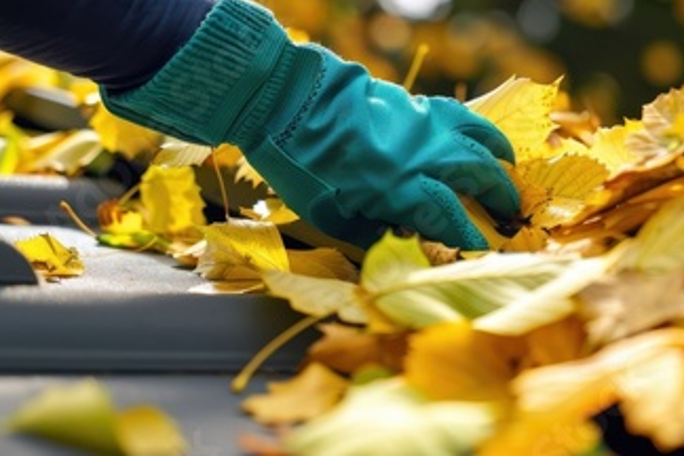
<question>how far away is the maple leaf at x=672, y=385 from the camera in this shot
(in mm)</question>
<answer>694 millimeters</answer>
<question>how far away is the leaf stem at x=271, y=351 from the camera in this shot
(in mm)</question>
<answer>850 millimeters</answer>
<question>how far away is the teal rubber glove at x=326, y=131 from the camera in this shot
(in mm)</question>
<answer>1013 millimeters</answer>
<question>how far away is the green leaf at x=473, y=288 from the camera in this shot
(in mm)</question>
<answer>820 millimeters</answer>
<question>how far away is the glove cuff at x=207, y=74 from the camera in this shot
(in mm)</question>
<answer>1001 millimeters</answer>
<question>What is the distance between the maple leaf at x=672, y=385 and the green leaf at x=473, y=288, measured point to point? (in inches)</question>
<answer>5.7 inches</answer>
